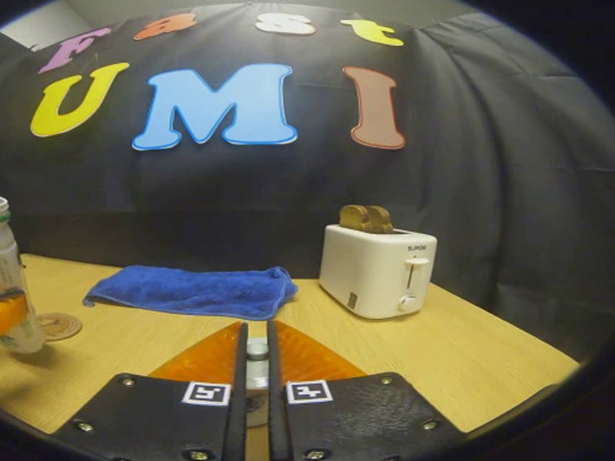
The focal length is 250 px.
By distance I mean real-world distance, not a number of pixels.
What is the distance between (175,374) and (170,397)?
0.076 feet

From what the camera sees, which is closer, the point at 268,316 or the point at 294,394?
the point at 294,394

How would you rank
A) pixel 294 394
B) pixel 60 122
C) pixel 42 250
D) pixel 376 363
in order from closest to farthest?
pixel 294 394 < pixel 376 363 < pixel 60 122 < pixel 42 250

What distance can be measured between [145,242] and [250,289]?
297mm

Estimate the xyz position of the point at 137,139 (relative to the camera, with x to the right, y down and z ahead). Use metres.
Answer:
(-0.371, -0.252, 0.432)

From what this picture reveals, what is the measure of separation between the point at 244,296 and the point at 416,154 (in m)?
0.61

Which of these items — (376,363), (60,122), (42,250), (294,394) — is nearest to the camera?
(294,394)

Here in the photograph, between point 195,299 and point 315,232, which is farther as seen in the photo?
point 315,232

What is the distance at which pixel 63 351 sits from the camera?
5.39 inches

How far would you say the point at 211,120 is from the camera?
473 millimetres

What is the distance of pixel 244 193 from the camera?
52.2cm

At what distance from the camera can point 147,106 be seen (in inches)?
16.66

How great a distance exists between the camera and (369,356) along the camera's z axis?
0.27 metres

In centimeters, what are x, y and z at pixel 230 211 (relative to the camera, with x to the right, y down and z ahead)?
(-16.6, -4.8, 52.2)

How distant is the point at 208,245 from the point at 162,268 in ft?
0.39

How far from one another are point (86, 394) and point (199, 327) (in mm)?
213

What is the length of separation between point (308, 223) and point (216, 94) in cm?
41.2

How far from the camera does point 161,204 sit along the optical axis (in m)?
0.48

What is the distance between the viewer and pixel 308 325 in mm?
361

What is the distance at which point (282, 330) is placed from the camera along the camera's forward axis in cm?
13.2

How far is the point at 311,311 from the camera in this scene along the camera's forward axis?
0.42 metres

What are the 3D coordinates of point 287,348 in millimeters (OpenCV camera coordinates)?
(-7, 66, 109)

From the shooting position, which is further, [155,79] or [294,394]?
[155,79]
